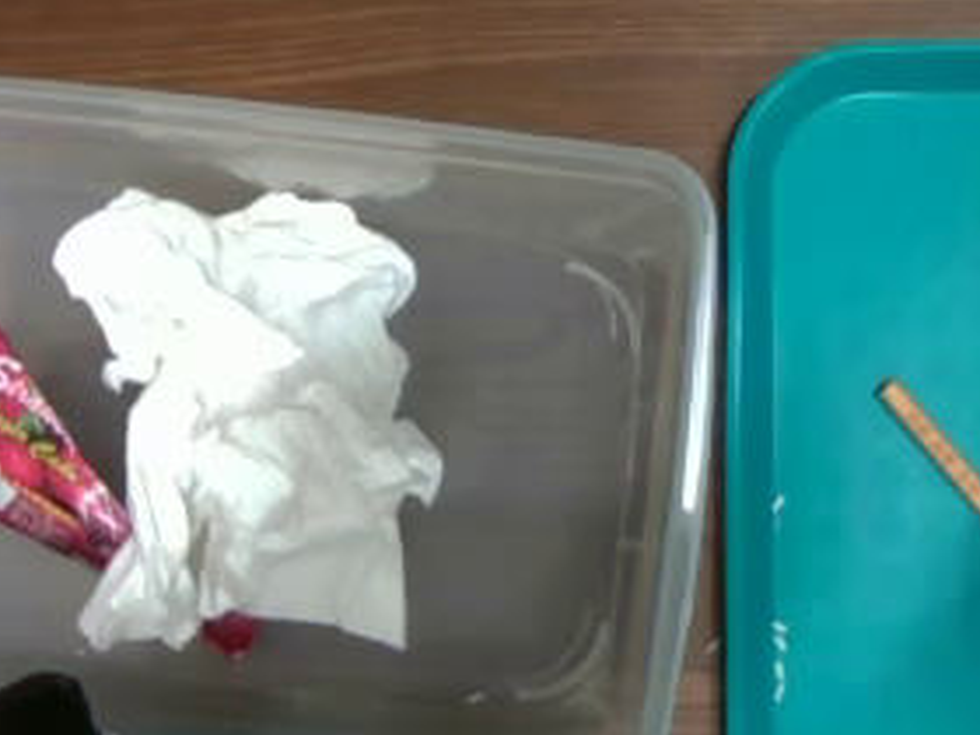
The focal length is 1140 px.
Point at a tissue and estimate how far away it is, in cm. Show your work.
Pixel: (243, 299)
Opposite edges: (235, 214), (266, 615)
Span in pixels = sqrt((266 - 235)**2 + (615 - 214)**2) = 402 px
Physical span ~ 12.6 cm
Distance from the camera = focal length * physical span / span in pixels = 1140 * 12.6 / 402 = 35.7 cm
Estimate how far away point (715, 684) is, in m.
0.377
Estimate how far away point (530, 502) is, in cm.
38.5
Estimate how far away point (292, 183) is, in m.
0.359
